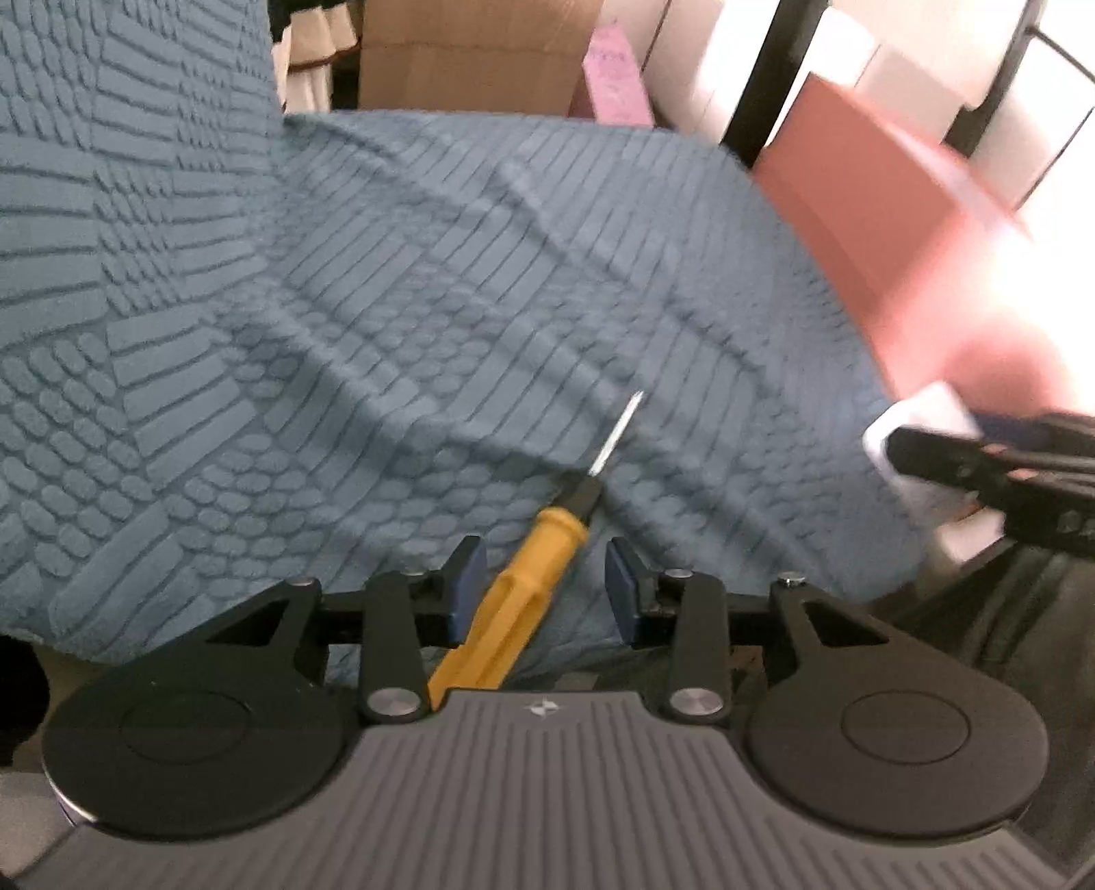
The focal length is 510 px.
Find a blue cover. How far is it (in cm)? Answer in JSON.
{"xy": [332, 347], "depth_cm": 20.5}
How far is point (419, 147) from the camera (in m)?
0.29
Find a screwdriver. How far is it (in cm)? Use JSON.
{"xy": [514, 604], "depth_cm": 15.1}
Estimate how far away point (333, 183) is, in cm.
25.8
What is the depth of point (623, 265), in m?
0.27
